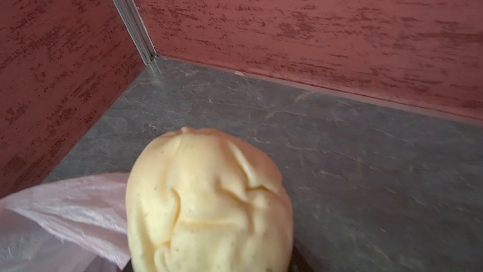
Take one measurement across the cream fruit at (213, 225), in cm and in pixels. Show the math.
True size ~ 5.7 cm
Endpoints: (127, 225), (293, 225)
Size in pixels = 293 - 127 = 166 px
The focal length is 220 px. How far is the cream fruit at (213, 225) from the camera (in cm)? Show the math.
Depth = focal length * true size / size in pixels = 220 * 5.7 / 166 = 7.6 cm
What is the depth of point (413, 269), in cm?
26.5
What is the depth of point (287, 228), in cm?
7.6
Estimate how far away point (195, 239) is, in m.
0.068
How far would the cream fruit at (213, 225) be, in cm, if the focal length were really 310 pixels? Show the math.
Depth = focal length * true size / size in pixels = 310 * 5.7 / 166 = 10.6 cm
